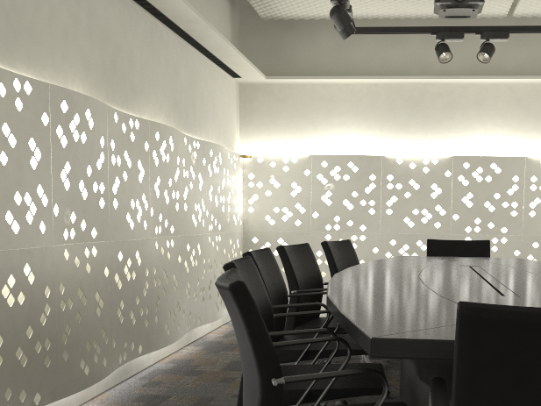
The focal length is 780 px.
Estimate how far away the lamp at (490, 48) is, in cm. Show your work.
Edges: (506, 30), (481, 62)
Real size ≈ 26.1 cm
Apparent size = √((506 − 481)² + (62 − 30)²) = 41 px
Distance from the camera = focal length × real size ÷ apparent size = 780 × 26.1 ÷ 41 = 496.5 cm
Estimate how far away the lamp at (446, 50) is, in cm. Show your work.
Edges: (446, 31), (446, 63)
Real size ≈ 20.4 cm
Apparent size = 63 − 31 = 32 px
Distance from the camera = focal length × real size ÷ apparent size = 780 × 20.4 ÷ 32 = 497.2 cm
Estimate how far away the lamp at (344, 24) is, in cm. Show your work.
Edges: (333, 6), (351, 35)
Real size ≈ 19.0 cm
Apparent size = √((351 − 333)² + (35 − 6)²) = 34 px
Distance from the camera = focal length × real size ÷ apparent size = 780 × 19.0 ÷ 34 = 435.9 cm
